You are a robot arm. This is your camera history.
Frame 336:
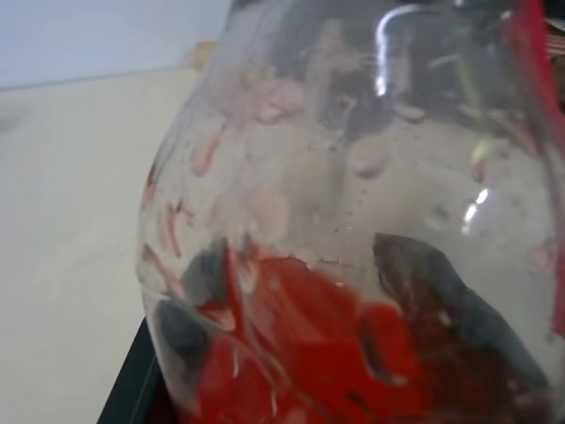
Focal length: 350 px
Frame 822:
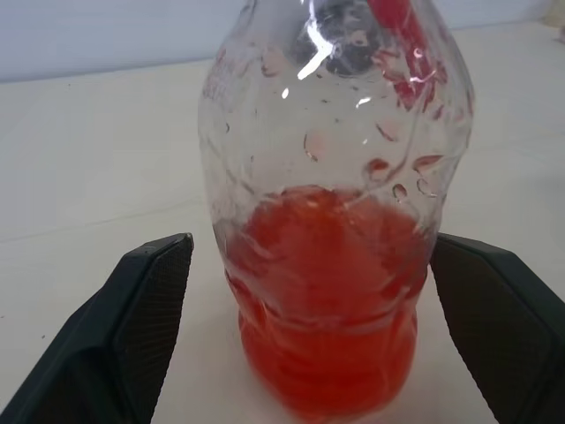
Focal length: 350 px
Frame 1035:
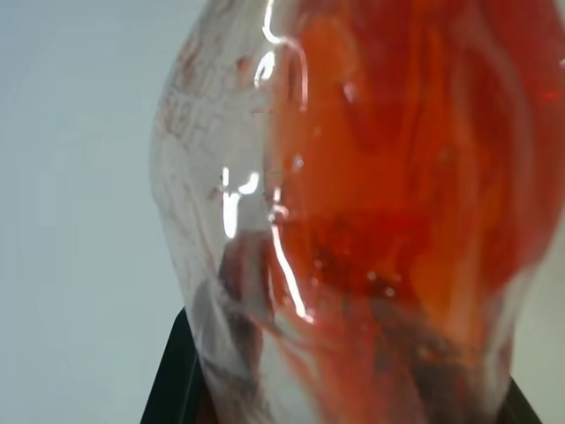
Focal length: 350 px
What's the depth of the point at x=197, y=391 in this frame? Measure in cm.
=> 6.4 cm.
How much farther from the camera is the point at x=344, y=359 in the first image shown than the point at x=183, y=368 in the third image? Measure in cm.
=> 2.7 cm.
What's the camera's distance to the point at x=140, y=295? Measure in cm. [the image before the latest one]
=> 6.6 cm.
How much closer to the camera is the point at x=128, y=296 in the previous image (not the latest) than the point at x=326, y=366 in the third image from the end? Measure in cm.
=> 2.2 cm.
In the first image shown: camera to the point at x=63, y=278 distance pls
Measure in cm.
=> 23.7 cm.
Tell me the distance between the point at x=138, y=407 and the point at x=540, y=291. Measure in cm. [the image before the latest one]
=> 7.9 cm.
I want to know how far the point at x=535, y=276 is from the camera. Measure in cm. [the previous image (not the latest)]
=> 6.9 cm.
